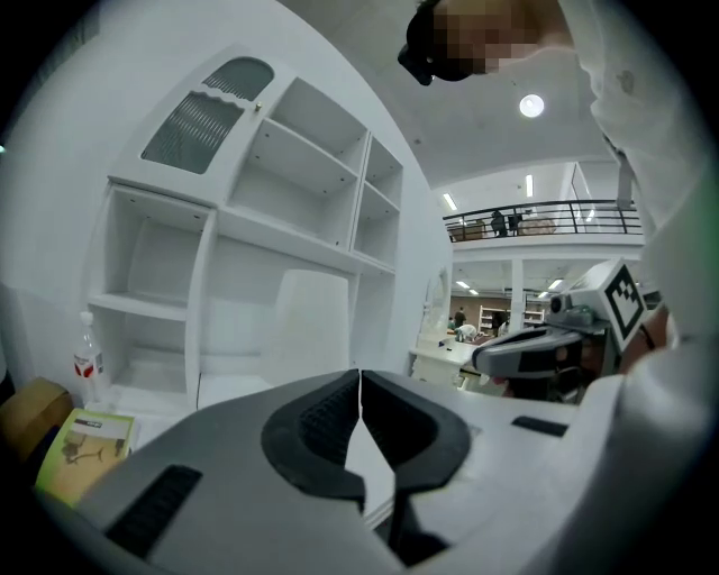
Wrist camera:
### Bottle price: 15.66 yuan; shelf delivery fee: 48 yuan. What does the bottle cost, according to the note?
15.66 yuan

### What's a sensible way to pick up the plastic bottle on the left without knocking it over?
Grip it gently around the middle.

### Pixel (300, 349) — depth, in inches? Spell it out.
Nine inches

### What depth would a depth sensor at the camera report for pixel (255, 276), in inches? Spell it out.
Twenty-three inches

### Along the viewing direction, how far away is pixel (267, 277), in inches? Spell it out.
Twenty-five inches

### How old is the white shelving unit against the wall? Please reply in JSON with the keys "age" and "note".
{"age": null, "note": "The photo can't show how old the shelving unit is."}

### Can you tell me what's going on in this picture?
A gripper with black fingers points toward a white shelving unit in a bright indoor space, with a person leaning in at the upper right and a railed upper level in the background.

### Estimate depth: the point seen at (309, 326). (Unit: inches) Spell it out.
Nine inches

